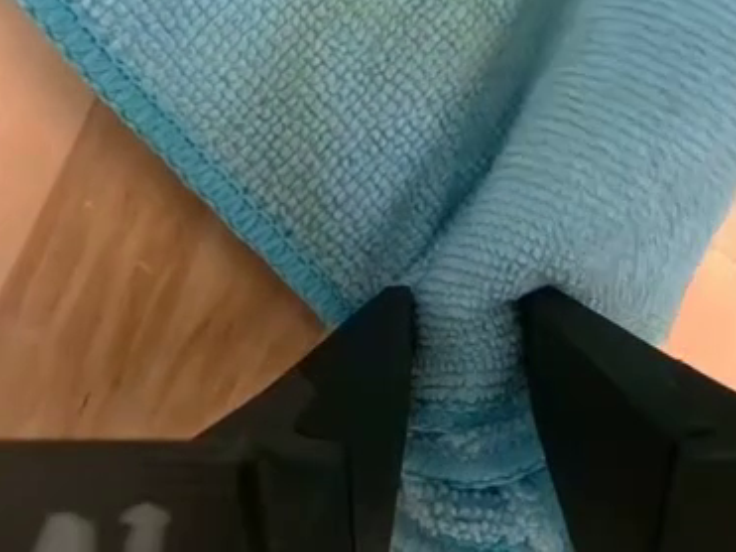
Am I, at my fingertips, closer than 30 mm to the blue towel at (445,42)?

Nope.

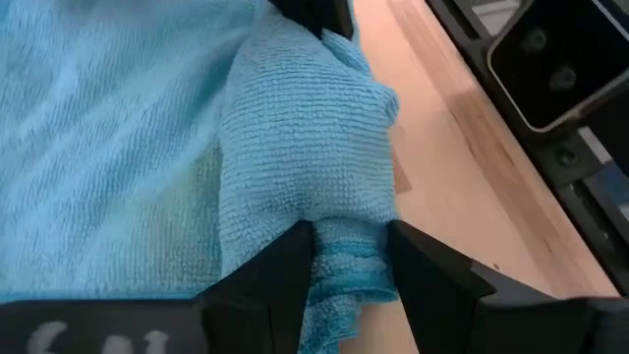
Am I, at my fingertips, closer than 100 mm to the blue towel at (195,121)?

Yep.

